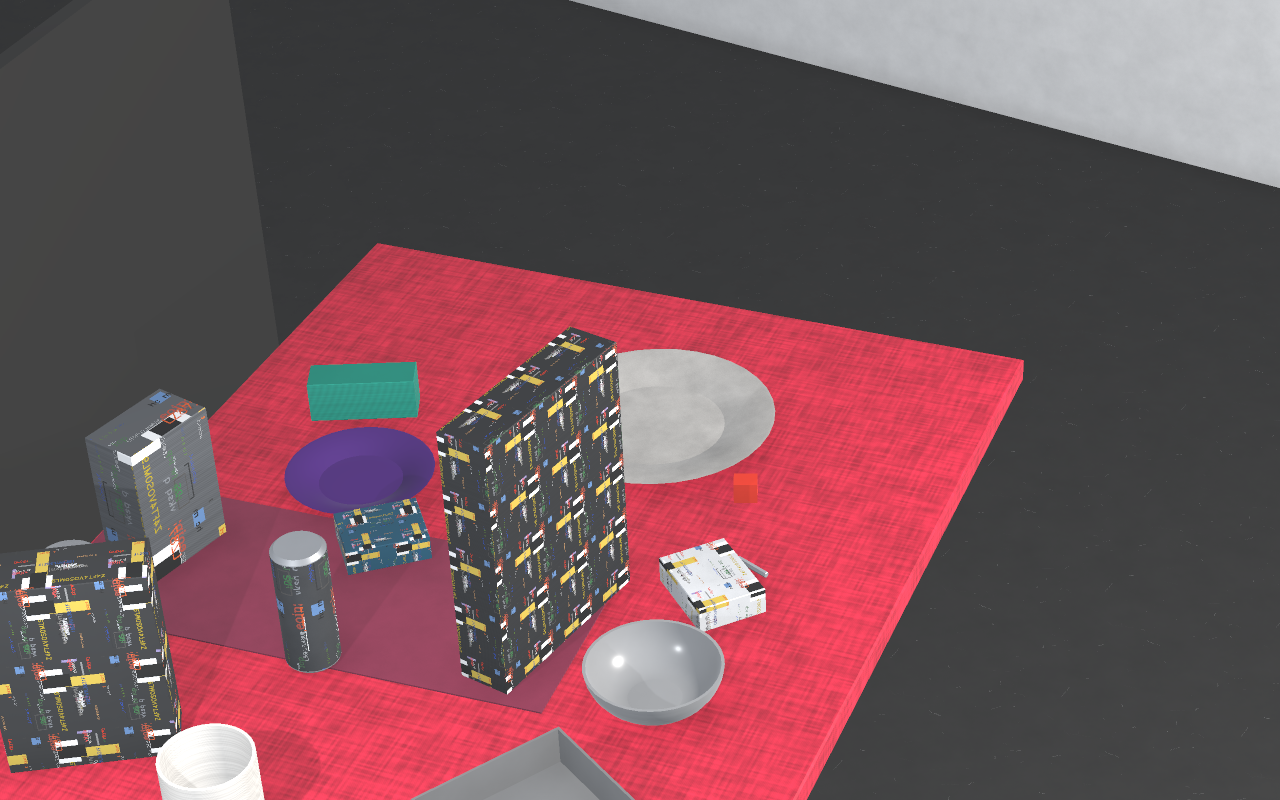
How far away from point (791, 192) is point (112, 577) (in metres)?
2.66

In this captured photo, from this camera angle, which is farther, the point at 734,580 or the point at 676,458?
the point at 676,458

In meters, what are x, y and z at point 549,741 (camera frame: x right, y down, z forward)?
(-0.080, 0.303, 2.250)

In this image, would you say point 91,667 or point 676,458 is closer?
point 91,667

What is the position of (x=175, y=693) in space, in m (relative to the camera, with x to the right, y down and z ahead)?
(-0.425, 0.268, 2.317)

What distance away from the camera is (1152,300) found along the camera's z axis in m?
4.33

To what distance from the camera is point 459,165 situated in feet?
15.85

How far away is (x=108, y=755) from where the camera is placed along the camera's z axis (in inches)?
90.38

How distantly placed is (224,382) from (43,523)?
0.38m

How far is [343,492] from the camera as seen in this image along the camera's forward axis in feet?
8.61

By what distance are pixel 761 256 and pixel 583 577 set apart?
7.070ft

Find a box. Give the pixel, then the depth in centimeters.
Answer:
[84, 656], 223.0 centimeters

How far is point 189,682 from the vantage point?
7.837ft

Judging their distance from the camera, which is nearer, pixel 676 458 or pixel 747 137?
pixel 676 458

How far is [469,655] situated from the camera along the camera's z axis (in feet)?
7.73

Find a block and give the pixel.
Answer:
[745, 488]

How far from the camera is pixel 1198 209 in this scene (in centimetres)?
457.4

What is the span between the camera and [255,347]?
3173 millimetres

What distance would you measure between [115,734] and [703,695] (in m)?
0.53
